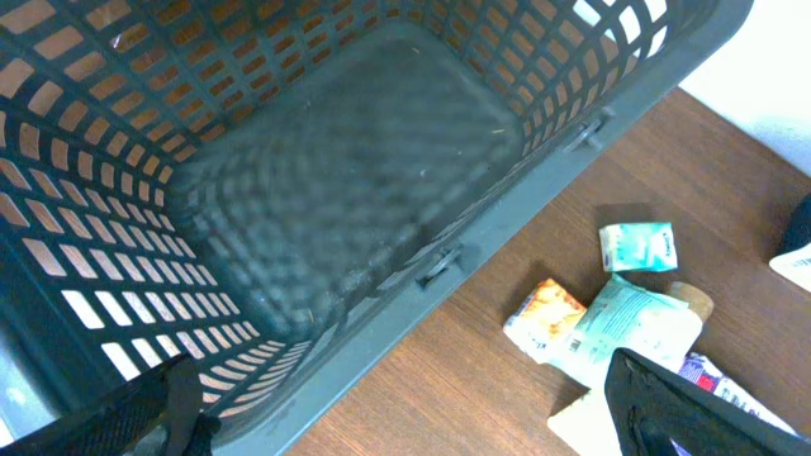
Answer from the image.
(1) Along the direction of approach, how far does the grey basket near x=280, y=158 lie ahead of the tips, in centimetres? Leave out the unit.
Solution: 33.4
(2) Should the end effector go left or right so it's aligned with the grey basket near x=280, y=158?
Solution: left
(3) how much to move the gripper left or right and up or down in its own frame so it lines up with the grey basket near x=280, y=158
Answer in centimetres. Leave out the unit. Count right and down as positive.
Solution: (-12.9, 4.8)
